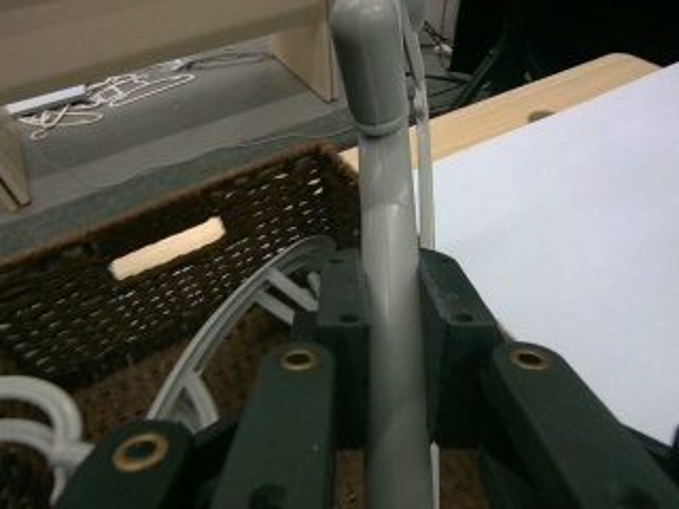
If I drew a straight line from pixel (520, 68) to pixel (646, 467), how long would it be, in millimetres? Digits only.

1719

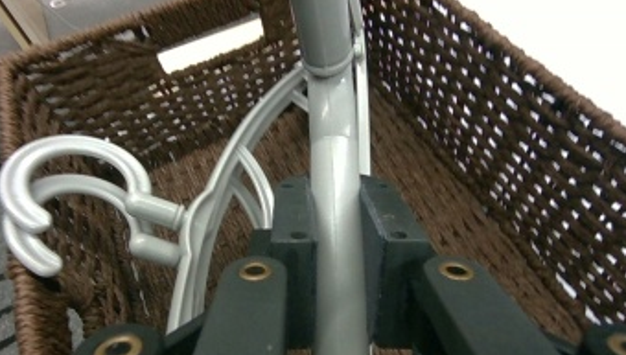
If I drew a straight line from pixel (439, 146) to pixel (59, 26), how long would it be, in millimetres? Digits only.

1844

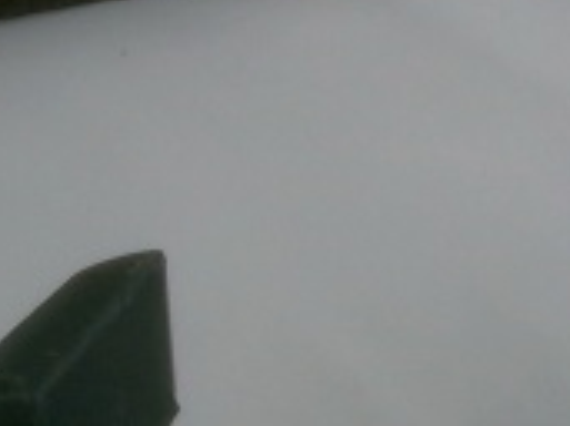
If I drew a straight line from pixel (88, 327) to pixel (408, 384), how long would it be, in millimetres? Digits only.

160

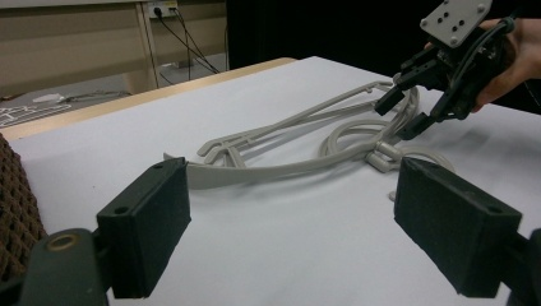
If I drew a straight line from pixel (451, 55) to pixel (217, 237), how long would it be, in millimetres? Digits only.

309

